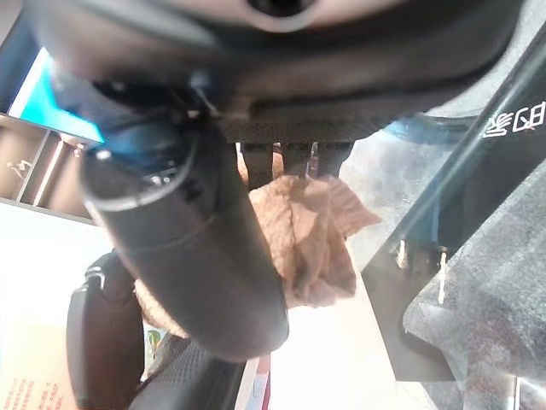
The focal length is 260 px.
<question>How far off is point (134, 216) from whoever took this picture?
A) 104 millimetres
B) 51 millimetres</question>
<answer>B</answer>
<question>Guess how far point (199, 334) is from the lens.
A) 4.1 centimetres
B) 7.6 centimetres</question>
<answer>B</answer>
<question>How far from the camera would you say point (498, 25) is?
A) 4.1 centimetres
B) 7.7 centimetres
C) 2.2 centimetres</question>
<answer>A</answer>
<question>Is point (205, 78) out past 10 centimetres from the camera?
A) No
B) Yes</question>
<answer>A</answer>
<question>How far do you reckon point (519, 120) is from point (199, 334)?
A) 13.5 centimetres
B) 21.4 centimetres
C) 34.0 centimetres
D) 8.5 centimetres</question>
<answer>C</answer>
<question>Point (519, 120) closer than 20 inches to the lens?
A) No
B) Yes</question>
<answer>B</answer>
